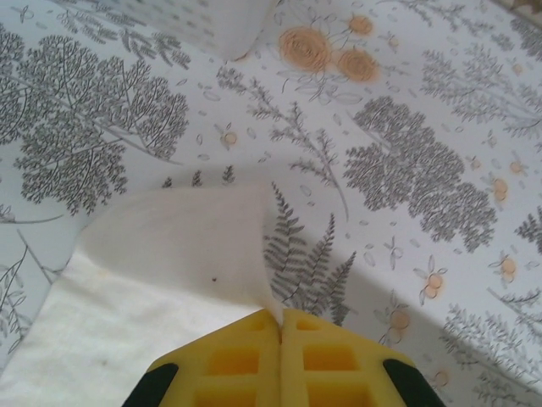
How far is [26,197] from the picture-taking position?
0.179 metres

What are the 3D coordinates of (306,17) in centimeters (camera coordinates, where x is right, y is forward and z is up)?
(2.5, 25.1, 14.3)

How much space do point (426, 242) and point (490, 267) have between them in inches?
2.03

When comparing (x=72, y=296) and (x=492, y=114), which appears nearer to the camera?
(x=72, y=296)

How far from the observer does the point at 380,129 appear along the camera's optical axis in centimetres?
23.8

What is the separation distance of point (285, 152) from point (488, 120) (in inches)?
6.81

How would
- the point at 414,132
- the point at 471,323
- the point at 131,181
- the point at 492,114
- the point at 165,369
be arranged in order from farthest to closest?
the point at 492,114
the point at 414,132
the point at 471,323
the point at 131,181
the point at 165,369

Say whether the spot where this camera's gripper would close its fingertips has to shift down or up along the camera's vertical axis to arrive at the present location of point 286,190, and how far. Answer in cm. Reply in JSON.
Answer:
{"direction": "up", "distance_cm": 4.3}

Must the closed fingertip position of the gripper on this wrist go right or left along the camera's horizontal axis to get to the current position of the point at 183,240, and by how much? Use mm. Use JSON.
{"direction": "left", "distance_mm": 52}

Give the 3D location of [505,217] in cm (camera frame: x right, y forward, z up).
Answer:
(17.1, 24.1, -1.0)

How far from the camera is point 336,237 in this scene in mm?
210

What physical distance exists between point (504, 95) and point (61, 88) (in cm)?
33.1

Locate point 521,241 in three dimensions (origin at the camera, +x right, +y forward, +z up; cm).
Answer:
(18.1, 23.9, -2.7)

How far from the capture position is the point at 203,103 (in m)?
0.215

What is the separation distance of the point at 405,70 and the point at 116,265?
0.808ft

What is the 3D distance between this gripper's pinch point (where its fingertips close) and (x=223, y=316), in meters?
0.094

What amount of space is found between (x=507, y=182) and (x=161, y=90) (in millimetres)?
261

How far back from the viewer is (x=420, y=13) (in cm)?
27.7

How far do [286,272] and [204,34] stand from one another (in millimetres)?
150

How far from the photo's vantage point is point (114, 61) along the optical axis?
21.0 centimetres

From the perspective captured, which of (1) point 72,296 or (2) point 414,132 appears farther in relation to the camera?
(2) point 414,132

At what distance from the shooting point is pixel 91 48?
208 mm

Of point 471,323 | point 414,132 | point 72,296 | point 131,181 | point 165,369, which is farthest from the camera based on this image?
point 414,132

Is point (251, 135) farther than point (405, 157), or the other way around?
point (405, 157)

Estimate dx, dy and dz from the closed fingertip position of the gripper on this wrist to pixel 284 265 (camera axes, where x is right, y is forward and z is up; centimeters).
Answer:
(0.4, 10.5, -0.3)

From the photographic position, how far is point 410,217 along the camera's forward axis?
225mm

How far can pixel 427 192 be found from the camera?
233mm
